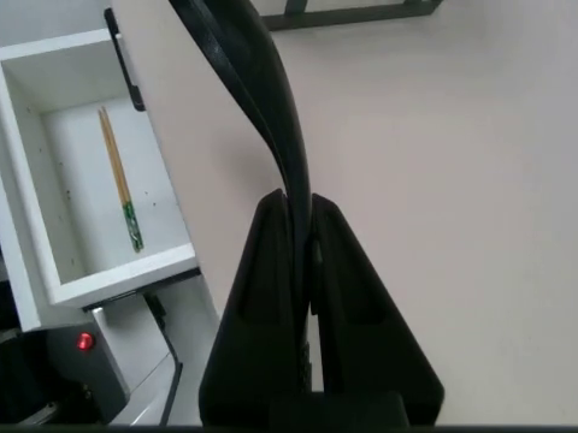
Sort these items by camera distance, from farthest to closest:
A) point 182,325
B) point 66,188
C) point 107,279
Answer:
1. point 182,325
2. point 66,188
3. point 107,279

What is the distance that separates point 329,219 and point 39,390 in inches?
29.98

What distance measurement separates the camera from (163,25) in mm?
208

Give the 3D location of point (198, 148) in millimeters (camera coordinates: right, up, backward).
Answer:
(-46, 34, -196)

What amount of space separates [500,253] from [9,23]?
51.61 inches

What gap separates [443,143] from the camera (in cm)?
23.4

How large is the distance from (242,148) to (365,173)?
68 mm

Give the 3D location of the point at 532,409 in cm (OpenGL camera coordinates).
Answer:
(12.5, -10.0, -20.7)

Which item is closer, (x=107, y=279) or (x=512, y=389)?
(x=512, y=389)

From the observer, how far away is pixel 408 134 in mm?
229

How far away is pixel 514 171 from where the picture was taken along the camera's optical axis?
9.53 inches

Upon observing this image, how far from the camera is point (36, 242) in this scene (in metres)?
0.428

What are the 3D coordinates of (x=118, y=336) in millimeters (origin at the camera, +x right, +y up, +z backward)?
(-300, -211, -669)

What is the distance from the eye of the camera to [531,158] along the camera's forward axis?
0.815ft

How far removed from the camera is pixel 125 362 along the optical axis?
0.663m

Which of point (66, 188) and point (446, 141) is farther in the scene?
point (66, 188)

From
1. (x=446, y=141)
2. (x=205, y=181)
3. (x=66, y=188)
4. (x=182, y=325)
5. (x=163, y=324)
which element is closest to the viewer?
(x=205, y=181)

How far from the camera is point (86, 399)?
0.658 metres

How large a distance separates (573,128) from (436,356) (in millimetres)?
182

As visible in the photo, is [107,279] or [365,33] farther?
[107,279]

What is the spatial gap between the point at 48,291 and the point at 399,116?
0.403m

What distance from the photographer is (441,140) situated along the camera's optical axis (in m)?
0.234

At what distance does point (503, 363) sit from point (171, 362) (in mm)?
594
